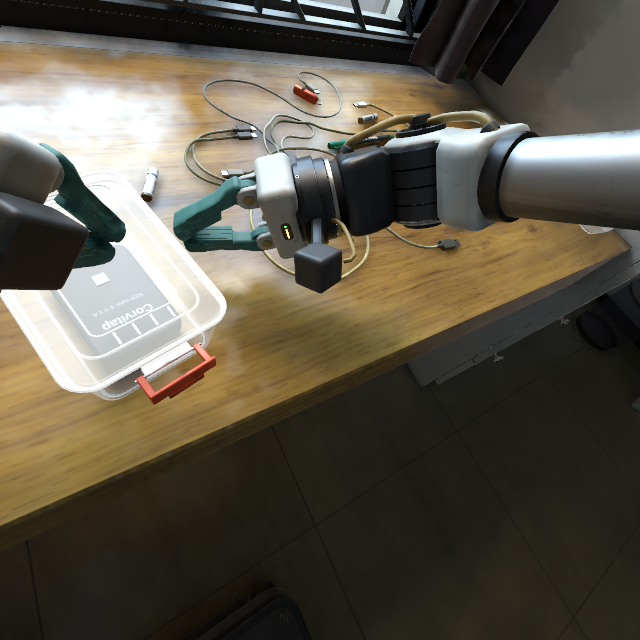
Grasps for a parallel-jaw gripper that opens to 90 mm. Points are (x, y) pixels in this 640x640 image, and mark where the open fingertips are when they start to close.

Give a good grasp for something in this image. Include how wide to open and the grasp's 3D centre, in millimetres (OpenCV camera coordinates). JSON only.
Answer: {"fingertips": [[435, 237], [449, 257]], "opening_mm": 36, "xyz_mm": [167, -100, 454]}

